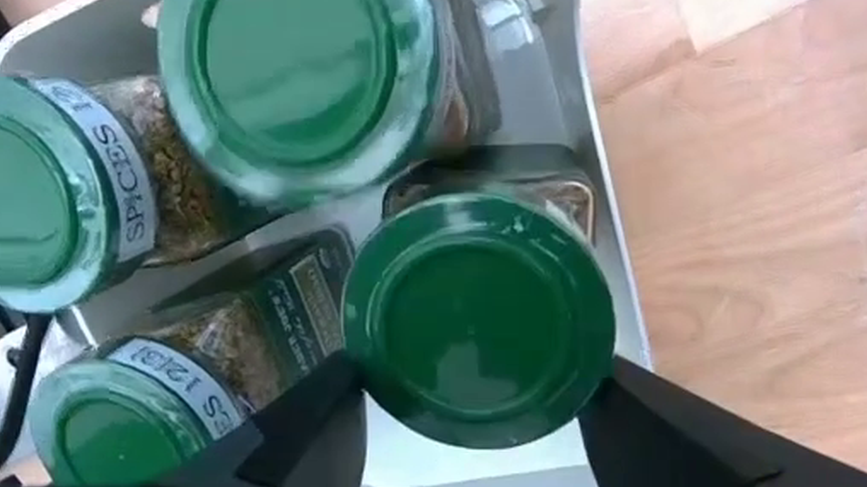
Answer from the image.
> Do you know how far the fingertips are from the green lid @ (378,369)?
~25 millimetres
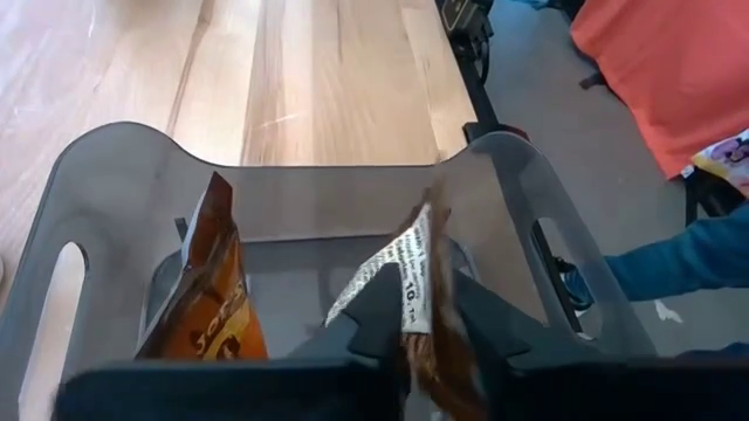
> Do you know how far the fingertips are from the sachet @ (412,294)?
~22 millimetres
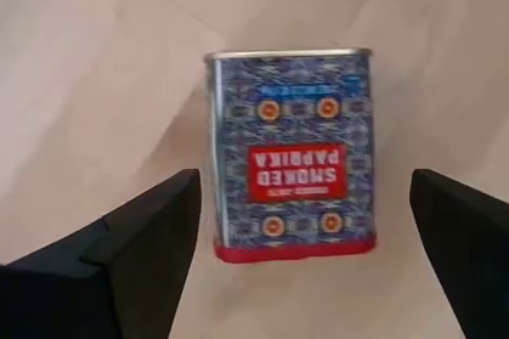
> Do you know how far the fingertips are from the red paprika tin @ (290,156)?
~38 millimetres
